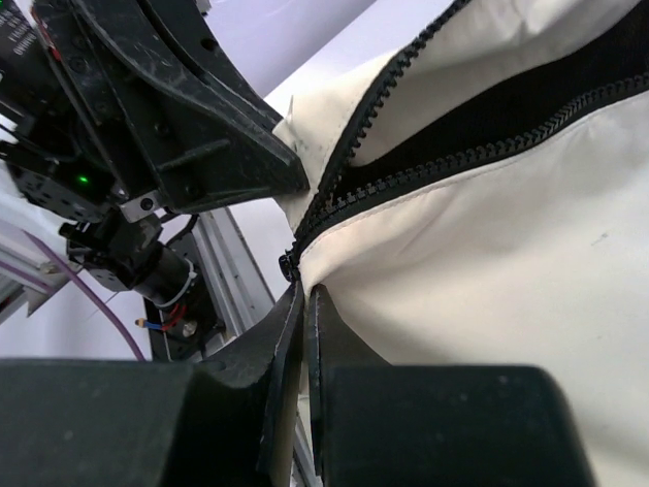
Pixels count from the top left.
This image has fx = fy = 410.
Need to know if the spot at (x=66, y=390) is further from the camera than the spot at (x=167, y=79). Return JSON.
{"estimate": false}

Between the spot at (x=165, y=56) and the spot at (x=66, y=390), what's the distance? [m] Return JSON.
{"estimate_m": 0.162}

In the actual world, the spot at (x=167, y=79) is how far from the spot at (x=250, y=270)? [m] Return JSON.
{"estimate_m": 0.319}

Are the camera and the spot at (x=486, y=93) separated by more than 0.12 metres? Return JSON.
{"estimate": true}

